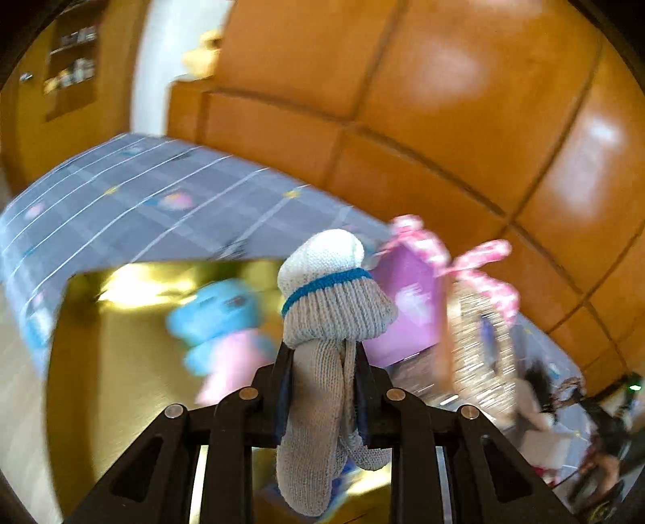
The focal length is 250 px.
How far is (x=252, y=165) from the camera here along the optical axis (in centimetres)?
50.4

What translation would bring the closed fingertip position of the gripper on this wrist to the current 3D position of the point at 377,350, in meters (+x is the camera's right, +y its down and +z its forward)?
(0.054, 0.031, 0.092)

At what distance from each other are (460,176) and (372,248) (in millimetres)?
238

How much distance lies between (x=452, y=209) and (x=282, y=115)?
414mm

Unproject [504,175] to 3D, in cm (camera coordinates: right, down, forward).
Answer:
(35.9, -20.5, 35.2)

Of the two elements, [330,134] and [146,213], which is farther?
[330,134]

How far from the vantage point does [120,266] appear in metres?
0.195

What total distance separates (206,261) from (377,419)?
22.1 centimetres

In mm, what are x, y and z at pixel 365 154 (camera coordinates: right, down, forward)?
(91, -253, 447)

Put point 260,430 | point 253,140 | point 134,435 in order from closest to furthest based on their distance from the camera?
1. point 260,430
2. point 134,435
3. point 253,140

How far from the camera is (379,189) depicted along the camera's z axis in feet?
1.591

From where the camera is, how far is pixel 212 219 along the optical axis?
13.97 inches

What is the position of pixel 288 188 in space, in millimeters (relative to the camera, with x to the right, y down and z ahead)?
(-65, -188, 475)

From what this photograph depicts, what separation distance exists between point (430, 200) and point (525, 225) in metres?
0.232

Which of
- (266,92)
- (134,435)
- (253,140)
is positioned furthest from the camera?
(253,140)

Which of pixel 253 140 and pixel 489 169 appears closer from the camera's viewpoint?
pixel 489 169

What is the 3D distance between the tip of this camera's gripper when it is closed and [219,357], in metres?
0.102

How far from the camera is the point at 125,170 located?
38.2 centimetres

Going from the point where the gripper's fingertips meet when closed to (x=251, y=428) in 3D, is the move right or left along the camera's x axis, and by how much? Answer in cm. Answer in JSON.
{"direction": "left", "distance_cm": 2.1}

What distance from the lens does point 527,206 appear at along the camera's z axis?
362 millimetres

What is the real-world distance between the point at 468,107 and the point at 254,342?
499 mm

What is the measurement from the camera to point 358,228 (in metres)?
0.444

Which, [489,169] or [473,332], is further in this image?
[489,169]

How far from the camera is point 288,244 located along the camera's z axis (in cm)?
36.4

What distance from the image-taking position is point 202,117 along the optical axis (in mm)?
497

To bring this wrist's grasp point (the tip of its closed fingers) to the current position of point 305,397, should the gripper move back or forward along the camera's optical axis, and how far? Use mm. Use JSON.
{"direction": "back", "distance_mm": 41}

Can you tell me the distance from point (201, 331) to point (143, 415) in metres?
0.107
